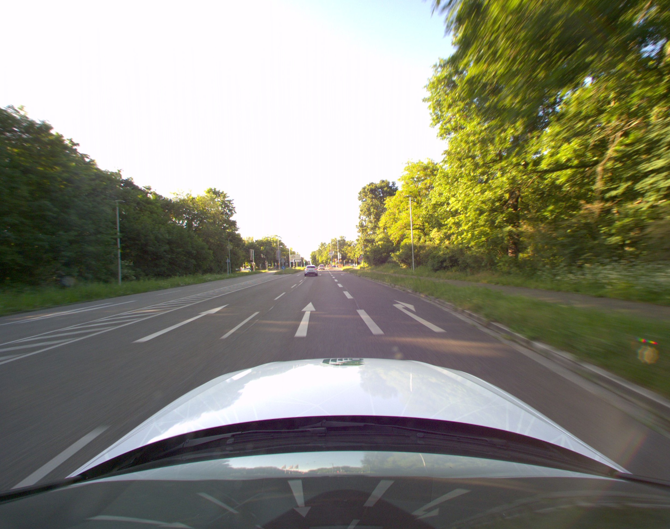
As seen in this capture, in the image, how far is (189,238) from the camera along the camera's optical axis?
38236mm

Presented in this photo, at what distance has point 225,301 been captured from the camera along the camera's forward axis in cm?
1115

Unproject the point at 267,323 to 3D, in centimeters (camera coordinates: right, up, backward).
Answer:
(-195, -160, -679)

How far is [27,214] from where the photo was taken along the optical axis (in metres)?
18.1

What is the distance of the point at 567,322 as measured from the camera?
4419mm

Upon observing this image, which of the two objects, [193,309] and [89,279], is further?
[89,279]

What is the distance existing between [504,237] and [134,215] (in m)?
41.2

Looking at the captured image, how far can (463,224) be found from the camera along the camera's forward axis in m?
15.5

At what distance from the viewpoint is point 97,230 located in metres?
22.9

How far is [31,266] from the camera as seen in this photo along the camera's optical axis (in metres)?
17.2

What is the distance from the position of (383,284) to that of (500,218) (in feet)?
28.0

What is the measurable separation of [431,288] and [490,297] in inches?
156

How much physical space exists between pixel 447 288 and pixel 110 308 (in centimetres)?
1423

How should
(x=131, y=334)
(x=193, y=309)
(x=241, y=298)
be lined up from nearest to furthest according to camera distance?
(x=131, y=334)
(x=193, y=309)
(x=241, y=298)

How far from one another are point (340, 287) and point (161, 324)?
1162cm

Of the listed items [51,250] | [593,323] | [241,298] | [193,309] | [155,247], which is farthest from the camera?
[155,247]

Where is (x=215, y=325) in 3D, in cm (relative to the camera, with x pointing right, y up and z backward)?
(-326, -162, -661)

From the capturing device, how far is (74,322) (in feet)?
25.3

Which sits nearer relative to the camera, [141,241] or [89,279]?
[89,279]

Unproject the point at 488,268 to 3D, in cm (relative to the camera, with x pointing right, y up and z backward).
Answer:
(972, -38, -1643)

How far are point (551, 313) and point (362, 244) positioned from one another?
5529cm

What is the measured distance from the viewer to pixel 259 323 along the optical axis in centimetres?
673
